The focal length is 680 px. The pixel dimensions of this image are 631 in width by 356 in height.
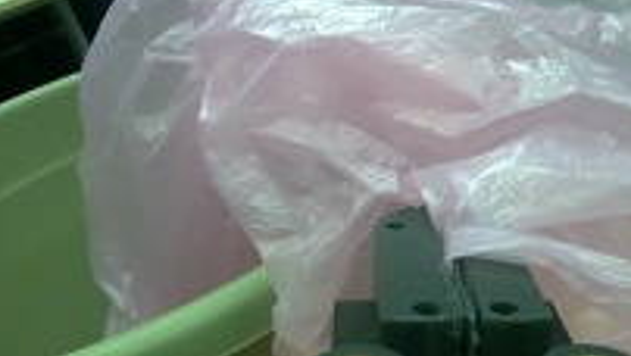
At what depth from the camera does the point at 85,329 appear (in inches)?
11.89

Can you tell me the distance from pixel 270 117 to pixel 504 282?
0.185 ft

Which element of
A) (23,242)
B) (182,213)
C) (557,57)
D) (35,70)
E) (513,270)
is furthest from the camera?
(35,70)

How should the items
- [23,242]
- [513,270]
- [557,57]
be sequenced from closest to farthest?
[513,270]
[557,57]
[23,242]

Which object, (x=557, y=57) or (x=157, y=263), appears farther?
(x=157, y=263)

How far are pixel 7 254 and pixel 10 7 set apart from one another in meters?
1.475

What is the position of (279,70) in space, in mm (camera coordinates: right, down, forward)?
(-6, -19, 127)

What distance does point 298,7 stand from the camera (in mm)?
136

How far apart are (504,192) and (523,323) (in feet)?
0.098

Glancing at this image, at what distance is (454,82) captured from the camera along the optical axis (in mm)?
119

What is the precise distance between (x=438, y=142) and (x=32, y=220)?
0.229 meters

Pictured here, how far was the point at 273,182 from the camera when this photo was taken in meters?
0.127

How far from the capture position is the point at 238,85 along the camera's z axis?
12.9cm

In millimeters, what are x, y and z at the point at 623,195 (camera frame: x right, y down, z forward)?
(46, 2, 99)

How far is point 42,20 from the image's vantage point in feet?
6.775

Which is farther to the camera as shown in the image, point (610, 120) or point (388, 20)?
point (388, 20)

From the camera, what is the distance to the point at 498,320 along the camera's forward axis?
0.268ft

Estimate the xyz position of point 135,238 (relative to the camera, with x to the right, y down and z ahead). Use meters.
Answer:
(-0.042, 0.015, 0.165)

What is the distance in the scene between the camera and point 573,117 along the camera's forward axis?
0.112 metres

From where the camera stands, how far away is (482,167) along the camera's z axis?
0.366ft

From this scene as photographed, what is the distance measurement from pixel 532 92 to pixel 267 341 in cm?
6.7

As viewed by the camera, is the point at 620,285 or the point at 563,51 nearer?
the point at 620,285

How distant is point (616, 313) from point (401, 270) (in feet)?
0.116
